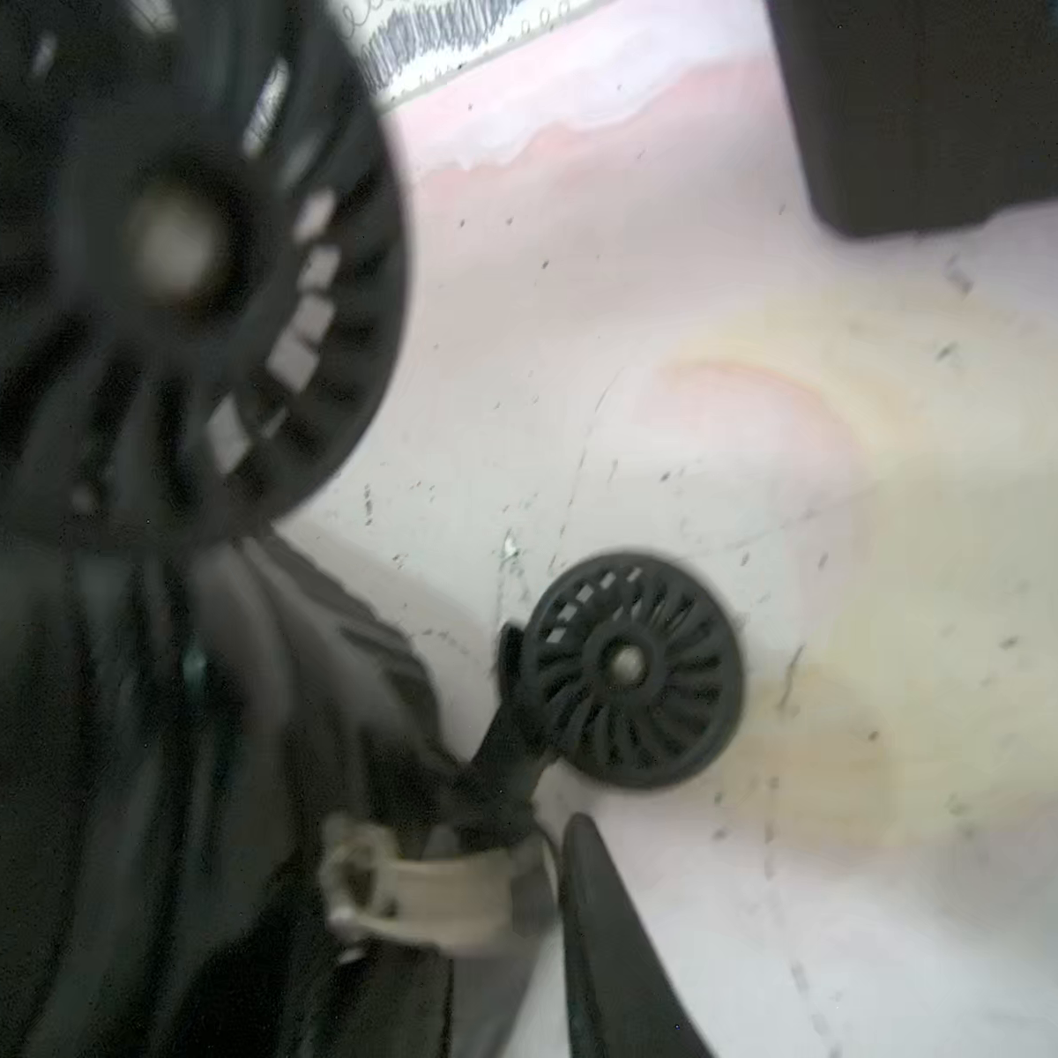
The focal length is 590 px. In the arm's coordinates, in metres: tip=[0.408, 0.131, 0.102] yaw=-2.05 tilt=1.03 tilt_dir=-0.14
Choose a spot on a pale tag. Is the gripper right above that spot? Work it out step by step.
Pale tag: at (435, 900)
Where the gripper would land: (653, 856)
Error right in the picture ≈ 0.002 m
Error up in the picture ≈ -0.004 m
Picture right, in the arm's axes = (cos(yaw), sin(yaw)) = (cos(-2.05), sin(-2.05)) = (-0.461, -0.887)
Picture up, in the arm's axes = (-sin(yaw), cos(yaw)) = (0.887, -0.461)
Move = error right * picture right + error up * picture up = 0.002 * (-0.461, -0.887) + (-0.004) * (0.887, -0.461) = (-0.004, 0.000) m
Goal = tip + move = (0.408, 0.131) + (-0.004, 0.000) = (0.404, 0.131) m
Distance to move = sqrt((-0.004)^2 + 0.000^2) = 0.004 m
Lined up (within 0.02 m)? 0.004 < 0.02, so yes
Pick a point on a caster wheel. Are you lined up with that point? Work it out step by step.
Caster wheel: at (635, 667)
Where the gripper would land: (653, 856)
Error right in the picture ≈ 0.007 m (measured in the arm's xy plane; from this camera angle, the point appears left of the landing spot)
Error up in the picture ≈ 0.041 m
Picture right, in the arm's axes = (cos(yaw), sin(yaw)) = (cos(-2.05), sin(-2.05)) = (-0.461, -0.887)
Picture up, in the arm's axes = (-sin(yaw), cos(yaw)) = (0.887, -0.461)
Move = error right * picture right + error up * picture up = 0.007 * (-0.461, -0.887) + 0.041 * (0.887, -0.461) = (0.033, -0.025) m
Goal = tip + move = (0.408, 0.131) + (0.033, -0.025) = (0.441, 0.106) m
Distance to move = sqrt(0.033^2 + (-0.025)^2) = 0.041 m
Lined up (within 0.02 m)? 0.041 >= 0.02, so no
